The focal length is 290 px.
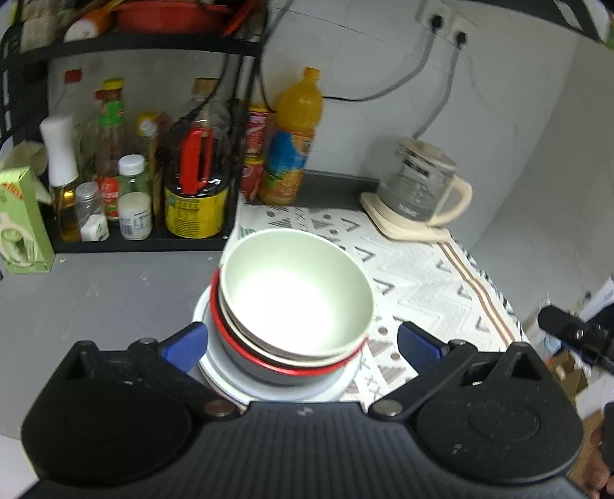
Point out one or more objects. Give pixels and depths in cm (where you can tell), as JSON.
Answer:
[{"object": "orange juice bottle", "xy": [294, 141], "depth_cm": 51.0}, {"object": "top bowl", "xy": [295, 295], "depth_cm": 33.4}, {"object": "white plate", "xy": [215, 375], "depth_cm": 26.9}, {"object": "red-rimmed bowl", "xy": [284, 362], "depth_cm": 22.7}, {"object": "glass kettle", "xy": [420, 191]}]

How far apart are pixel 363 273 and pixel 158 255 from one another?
1.061ft

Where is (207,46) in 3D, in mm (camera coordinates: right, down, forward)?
(-121, -250, 272)

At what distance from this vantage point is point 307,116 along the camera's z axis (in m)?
0.48

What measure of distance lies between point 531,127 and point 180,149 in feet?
3.89

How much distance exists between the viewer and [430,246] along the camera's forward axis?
668 millimetres

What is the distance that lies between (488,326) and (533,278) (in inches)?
28.37

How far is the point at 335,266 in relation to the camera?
1.088 ft

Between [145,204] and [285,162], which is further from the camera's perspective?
[285,162]

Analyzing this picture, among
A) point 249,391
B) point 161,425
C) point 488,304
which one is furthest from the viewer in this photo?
point 488,304

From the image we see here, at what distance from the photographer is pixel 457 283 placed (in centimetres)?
58.6

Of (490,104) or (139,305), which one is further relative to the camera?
(490,104)

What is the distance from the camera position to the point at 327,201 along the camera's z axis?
26.26 inches

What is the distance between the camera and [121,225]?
15.50 inches

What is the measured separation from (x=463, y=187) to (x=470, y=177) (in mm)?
383

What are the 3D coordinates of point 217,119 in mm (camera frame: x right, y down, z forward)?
(-122, -179, 352)

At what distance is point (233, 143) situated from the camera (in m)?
0.39

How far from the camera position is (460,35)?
1.583 feet
